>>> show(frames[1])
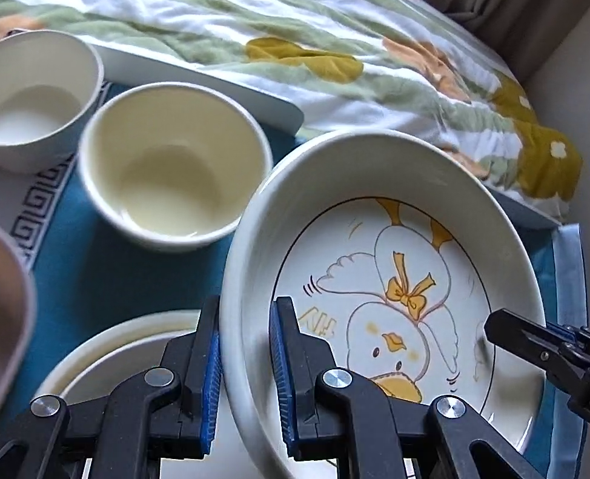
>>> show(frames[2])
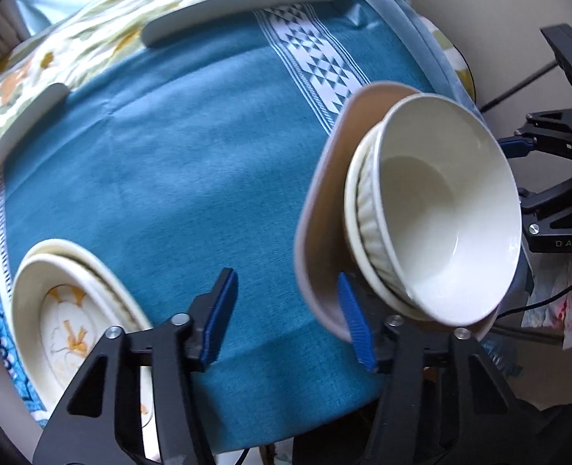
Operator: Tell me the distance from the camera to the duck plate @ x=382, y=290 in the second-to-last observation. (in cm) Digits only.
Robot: 16.9
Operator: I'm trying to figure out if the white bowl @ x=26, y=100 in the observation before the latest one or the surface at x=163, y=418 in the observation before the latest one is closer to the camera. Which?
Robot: surface at x=163, y=418 in the observation before the latest one
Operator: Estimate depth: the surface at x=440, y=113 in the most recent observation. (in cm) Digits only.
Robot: 9.6
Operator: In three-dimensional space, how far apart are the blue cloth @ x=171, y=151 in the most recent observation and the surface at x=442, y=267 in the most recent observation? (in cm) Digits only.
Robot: 20.7
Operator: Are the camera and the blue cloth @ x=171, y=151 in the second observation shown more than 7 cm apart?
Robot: Yes
